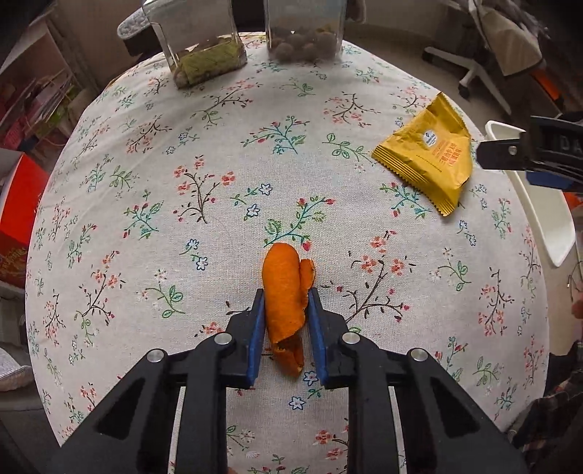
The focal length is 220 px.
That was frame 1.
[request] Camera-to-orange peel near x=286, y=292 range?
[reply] 4.4 in
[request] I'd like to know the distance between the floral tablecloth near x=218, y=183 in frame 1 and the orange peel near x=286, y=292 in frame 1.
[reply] 3.7 in
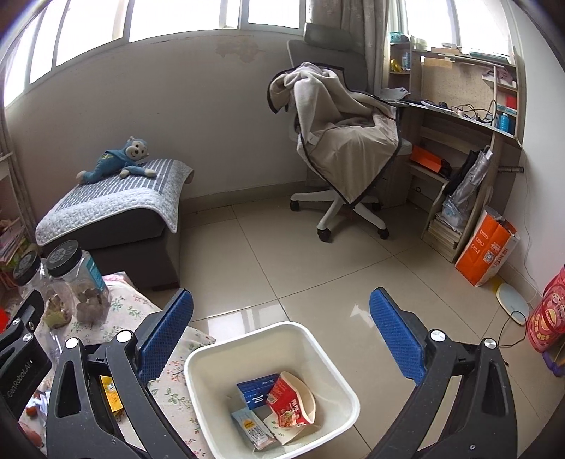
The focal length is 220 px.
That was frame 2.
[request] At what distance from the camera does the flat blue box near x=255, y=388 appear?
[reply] 15.7 in
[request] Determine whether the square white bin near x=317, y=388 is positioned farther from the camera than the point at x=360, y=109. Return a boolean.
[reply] false
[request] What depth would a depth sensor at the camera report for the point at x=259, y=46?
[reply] 34.1 in
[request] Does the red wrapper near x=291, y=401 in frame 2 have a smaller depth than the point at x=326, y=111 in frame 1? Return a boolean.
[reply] false
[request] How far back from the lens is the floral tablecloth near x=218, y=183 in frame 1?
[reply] 6.1 in
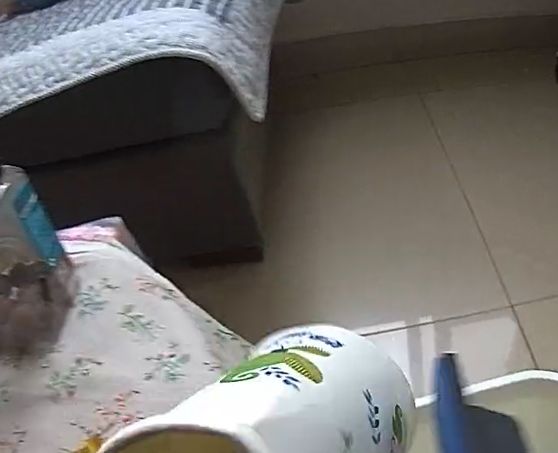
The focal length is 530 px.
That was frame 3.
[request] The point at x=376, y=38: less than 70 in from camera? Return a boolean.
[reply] true
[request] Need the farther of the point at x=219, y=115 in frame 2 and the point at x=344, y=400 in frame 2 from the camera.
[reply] the point at x=219, y=115 in frame 2
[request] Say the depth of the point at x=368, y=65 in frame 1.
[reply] 8.2 in
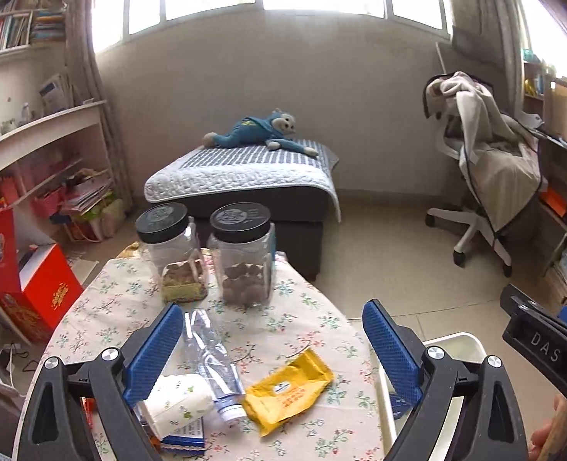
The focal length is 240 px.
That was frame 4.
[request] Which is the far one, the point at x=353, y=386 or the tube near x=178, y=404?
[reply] the point at x=353, y=386
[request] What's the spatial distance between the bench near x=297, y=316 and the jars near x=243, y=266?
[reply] 5.0 in
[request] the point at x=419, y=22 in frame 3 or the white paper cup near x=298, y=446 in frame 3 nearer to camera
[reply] the white paper cup near x=298, y=446 in frame 3
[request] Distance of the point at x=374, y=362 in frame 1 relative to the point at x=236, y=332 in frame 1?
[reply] 2.2 in
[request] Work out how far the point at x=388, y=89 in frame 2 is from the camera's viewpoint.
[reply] 43.3 in
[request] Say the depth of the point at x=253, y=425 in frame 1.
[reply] 4.0 in
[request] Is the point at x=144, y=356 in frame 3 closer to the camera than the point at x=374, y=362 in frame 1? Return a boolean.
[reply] false
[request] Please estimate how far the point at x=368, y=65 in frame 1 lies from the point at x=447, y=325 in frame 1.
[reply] 11.7 in
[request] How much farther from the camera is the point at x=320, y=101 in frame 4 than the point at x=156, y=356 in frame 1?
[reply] 37.8 in
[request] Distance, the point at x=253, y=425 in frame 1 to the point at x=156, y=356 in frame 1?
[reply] 3.2 in
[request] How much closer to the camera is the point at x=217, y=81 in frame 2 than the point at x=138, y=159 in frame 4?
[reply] 10.5 in
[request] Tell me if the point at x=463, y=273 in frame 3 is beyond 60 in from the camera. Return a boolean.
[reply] false
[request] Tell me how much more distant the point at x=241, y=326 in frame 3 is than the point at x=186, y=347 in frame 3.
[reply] 13.1 in
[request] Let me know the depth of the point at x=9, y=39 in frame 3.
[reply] 28.7 in
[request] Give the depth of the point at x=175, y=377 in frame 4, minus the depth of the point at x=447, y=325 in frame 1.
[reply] 3.8 in
